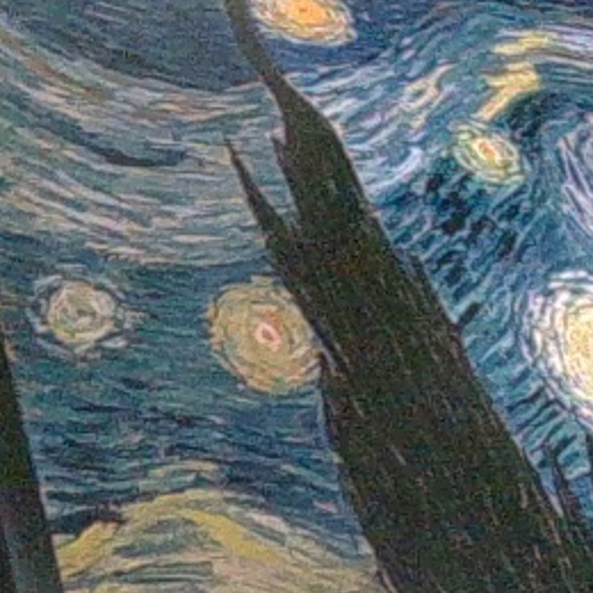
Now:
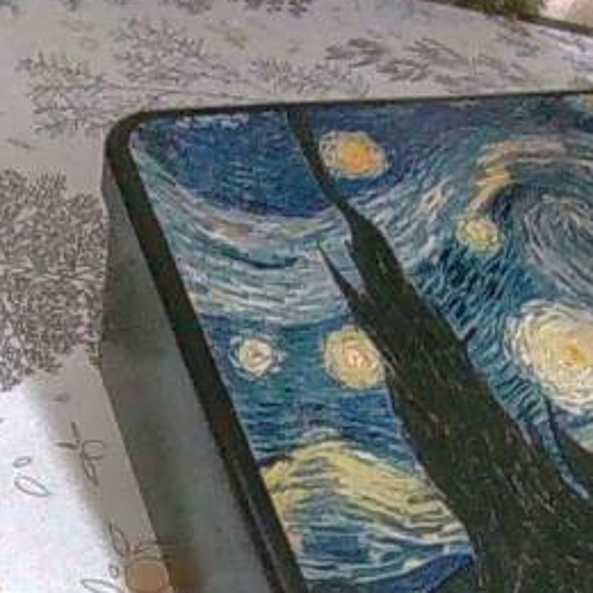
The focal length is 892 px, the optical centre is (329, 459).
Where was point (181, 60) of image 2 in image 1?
out of view
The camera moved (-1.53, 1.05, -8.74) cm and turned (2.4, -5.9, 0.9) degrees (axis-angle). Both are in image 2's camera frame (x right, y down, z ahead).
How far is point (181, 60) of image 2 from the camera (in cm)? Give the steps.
Same point in image 1: out of view, so can't triangulate
Depth by eye ~ 35.5 cm
